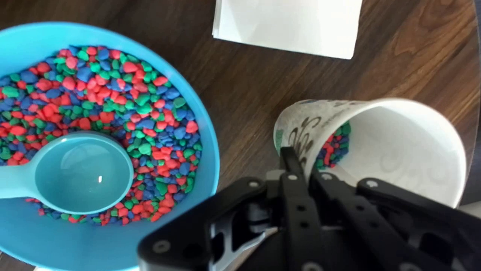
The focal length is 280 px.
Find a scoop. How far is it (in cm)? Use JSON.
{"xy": [82, 172], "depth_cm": 20.7}
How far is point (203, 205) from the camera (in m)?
0.11
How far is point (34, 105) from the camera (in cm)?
19.2
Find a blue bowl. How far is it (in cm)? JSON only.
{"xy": [82, 242], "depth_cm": 21.3}
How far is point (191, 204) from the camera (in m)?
0.23
